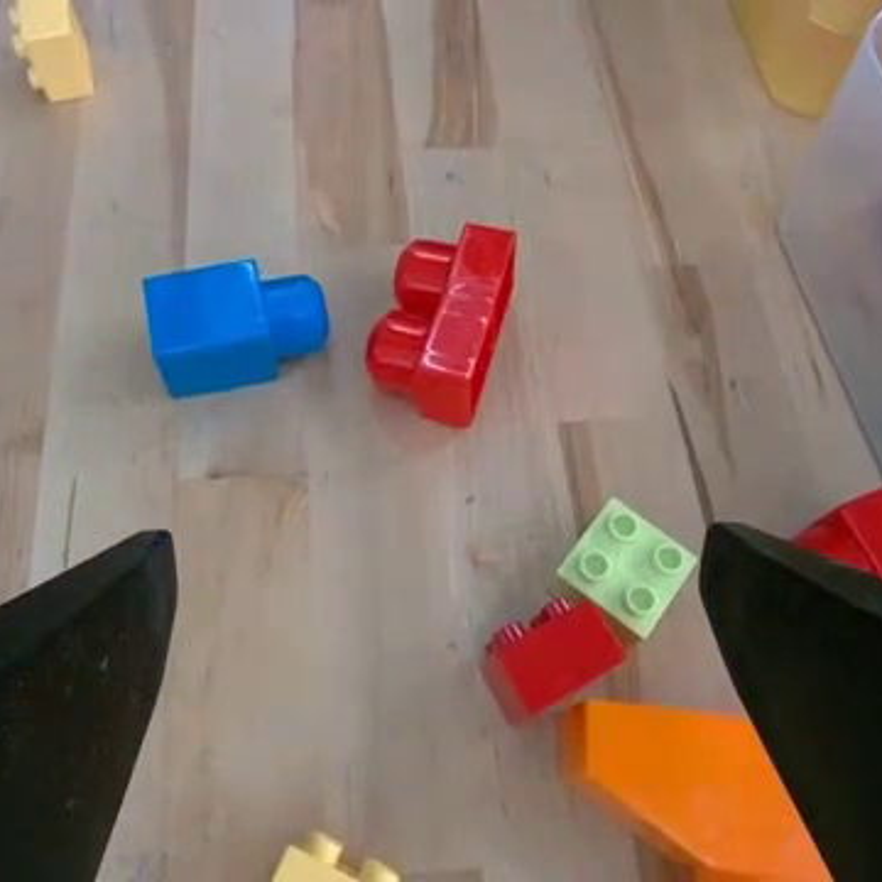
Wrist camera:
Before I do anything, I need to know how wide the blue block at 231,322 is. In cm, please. about 5.7 centimetres
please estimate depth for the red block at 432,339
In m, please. about 0.256 metres
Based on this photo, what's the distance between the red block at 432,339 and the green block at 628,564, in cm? about 9.2 centimetres
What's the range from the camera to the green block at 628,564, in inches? about 9.4 inches
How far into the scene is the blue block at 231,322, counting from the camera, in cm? about 25.7 centimetres
